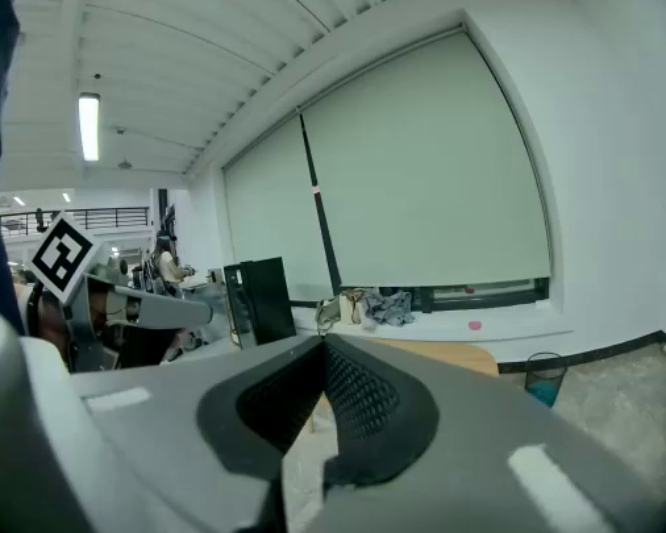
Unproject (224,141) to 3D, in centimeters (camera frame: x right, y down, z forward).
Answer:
(-140.8, -157.3, 201.9)

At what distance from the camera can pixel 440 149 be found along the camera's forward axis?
3.674ft

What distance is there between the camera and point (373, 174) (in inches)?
57.13

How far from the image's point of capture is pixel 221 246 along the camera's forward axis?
2.669 metres

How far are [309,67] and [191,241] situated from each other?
3.540 m

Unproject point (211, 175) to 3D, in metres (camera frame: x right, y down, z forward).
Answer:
(-1.858, -1.332, 2.489)

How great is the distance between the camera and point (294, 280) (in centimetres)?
218.2

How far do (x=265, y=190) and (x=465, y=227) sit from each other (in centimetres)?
208.5

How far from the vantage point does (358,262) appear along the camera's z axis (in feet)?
5.695

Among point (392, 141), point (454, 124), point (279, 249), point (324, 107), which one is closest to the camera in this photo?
point (454, 124)

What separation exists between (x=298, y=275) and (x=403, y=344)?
1.352m

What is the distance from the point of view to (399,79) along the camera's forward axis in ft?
3.588

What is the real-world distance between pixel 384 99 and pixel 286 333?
2114mm

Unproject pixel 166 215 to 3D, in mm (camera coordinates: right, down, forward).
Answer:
(-5296, -1462, 4974)

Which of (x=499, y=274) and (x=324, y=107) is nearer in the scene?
(x=499, y=274)

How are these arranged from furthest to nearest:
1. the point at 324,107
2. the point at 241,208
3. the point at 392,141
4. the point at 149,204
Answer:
1. the point at 149,204
2. the point at 241,208
3. the point at 324,107
4. the point at 392,141

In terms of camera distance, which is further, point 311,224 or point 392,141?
point 311,224

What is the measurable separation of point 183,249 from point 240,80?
11.785 feet

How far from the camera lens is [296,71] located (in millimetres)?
1273

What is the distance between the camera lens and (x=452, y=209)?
3.917ft

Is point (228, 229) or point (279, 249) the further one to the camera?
point (228, 229)

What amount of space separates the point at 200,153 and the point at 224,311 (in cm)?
244.7

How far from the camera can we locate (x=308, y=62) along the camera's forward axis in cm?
118.9
